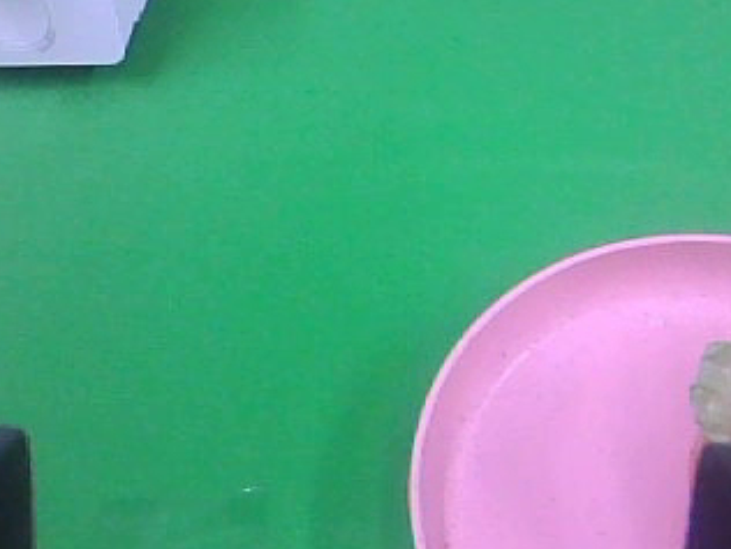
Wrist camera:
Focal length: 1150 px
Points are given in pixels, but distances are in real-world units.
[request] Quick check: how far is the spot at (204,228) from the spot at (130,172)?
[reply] 1.7 inches
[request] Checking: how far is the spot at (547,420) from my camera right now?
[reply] 14.0 inches
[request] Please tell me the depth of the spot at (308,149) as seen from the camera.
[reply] 17.8 inches
